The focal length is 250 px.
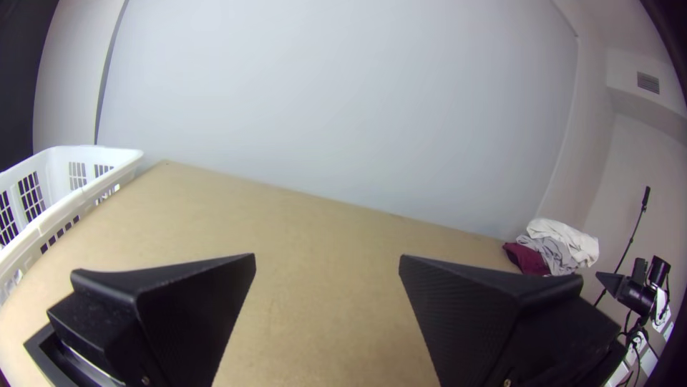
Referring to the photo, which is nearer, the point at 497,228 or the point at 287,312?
the point at 287,312

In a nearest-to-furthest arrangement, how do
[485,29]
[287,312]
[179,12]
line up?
[287,312] < [179,12] < [485,29]

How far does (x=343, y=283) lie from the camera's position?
1.016 ft

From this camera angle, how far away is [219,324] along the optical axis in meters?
0.072

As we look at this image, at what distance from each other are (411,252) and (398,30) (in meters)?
0.583

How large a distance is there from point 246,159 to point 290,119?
0.529ft

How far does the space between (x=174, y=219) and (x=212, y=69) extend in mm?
443

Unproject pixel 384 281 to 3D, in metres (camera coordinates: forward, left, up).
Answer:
(0.342, -0.086, -0.122)

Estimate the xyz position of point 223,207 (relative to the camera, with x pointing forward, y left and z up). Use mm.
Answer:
(385, 170, -15)

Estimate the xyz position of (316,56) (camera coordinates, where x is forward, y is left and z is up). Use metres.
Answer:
(0.563, 0.024, 0.366)

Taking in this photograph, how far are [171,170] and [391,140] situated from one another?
0.571 m

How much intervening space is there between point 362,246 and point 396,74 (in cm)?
48.3

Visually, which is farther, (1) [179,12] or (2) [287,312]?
(1) [179,12]

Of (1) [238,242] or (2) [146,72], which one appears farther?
(2) [146,72]

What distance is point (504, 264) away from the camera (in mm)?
543

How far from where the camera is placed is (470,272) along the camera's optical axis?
2.57 inches

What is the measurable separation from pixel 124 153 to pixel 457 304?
588 mm

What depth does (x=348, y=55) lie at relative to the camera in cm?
57.1

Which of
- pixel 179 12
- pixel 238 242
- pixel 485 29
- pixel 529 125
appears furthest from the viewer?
pixel 529 125

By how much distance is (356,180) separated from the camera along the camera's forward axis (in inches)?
27.95

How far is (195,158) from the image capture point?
61.6cm

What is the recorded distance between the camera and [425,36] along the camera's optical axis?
564mm

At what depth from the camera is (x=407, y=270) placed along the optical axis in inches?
4.02
